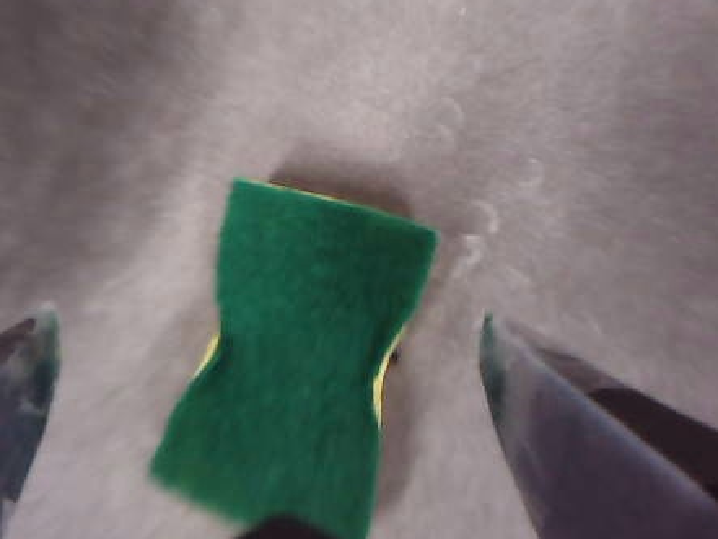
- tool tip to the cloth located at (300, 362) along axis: 7.6 centimeters
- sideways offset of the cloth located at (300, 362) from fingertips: right by 0.9 centimeters
